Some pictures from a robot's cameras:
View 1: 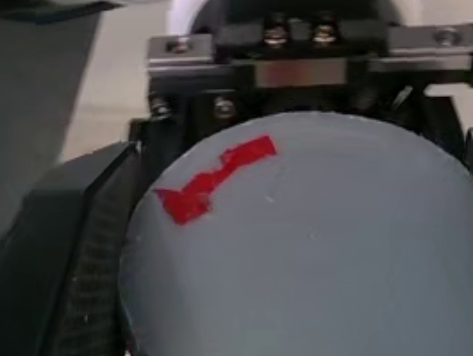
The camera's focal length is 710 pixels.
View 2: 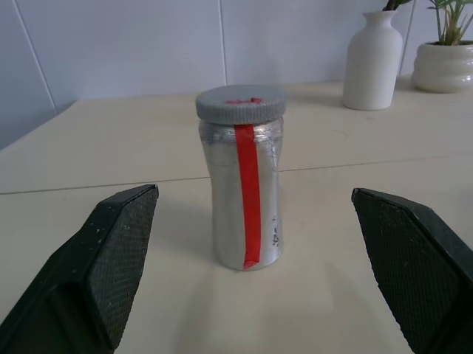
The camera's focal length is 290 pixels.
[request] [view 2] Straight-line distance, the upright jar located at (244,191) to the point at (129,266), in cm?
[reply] 8.7 cm
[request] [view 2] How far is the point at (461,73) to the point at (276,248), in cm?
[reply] 52.9 cm
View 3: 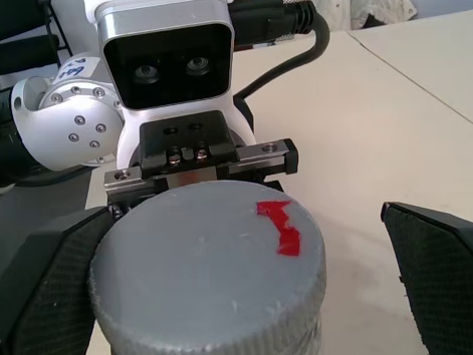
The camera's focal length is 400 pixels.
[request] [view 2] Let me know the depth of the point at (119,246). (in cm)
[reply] 7.0 cm
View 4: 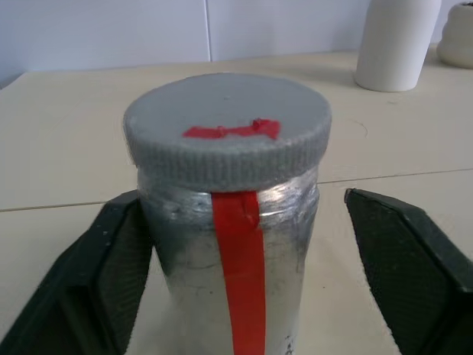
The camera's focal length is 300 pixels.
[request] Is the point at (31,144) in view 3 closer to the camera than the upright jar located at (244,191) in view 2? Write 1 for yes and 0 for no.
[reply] 0
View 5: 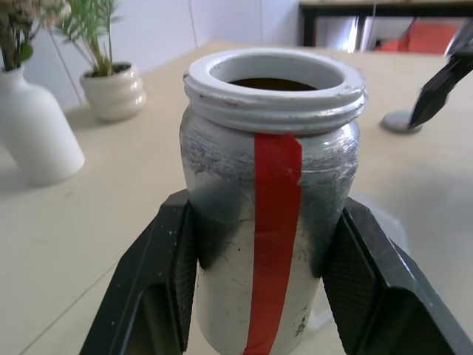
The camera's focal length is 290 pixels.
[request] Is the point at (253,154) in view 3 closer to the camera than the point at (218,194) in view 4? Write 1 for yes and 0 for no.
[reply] 0
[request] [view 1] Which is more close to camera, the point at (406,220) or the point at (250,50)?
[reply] The point at (406,220)
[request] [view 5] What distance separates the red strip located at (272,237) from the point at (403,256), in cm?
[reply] 2.8 cm
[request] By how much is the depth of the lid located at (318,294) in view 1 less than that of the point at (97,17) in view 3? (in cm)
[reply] 4.3 cm
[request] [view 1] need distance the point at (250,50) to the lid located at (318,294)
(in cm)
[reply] 7.7 cm
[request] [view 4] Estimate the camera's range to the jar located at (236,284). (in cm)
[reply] 7.1 cm
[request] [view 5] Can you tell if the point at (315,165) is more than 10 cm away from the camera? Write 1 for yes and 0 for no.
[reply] 0
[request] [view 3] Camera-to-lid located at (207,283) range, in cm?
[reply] 7.4 cm
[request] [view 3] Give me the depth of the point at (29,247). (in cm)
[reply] 6.8 cm
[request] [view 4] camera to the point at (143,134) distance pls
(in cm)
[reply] 6.1 cm
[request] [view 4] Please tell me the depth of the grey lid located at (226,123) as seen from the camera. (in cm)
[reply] 6.3 cm
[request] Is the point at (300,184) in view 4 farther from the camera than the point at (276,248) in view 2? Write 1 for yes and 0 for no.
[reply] 0
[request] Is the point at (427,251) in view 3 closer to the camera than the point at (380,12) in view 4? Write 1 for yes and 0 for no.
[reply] 1
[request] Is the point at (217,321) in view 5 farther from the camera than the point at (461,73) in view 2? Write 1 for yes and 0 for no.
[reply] 0
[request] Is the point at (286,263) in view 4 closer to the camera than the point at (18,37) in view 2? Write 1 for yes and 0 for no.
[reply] 1
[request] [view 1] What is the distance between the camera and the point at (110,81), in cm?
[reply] 38.6 cm
